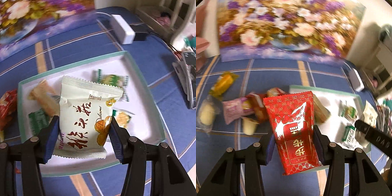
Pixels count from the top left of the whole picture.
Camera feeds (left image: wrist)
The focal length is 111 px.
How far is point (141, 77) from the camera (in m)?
0.226
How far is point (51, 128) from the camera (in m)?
0.094
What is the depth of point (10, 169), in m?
0.048
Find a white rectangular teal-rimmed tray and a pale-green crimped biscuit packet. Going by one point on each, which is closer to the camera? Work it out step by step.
White rectangular teal-rimmed tray: pixel (138, 97), depth ≈ 23.4 cm
Pale-green crimped biscuit packet: pixel (89, 115), depth ≈ 10.5 cm
Compare the depths: 10.5 < 23.4
Closer: pale-green crimped biscuit packet
